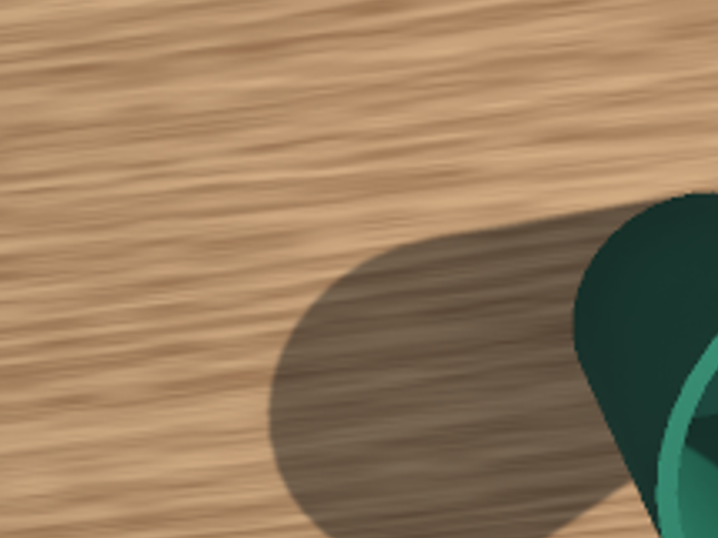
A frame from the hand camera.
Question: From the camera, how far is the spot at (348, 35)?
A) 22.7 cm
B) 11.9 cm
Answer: A

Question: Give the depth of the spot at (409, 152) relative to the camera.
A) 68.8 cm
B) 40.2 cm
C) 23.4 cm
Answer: C

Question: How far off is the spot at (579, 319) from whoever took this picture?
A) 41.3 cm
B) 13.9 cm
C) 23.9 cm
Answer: C

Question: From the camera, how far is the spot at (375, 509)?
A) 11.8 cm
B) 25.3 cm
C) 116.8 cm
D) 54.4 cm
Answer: B

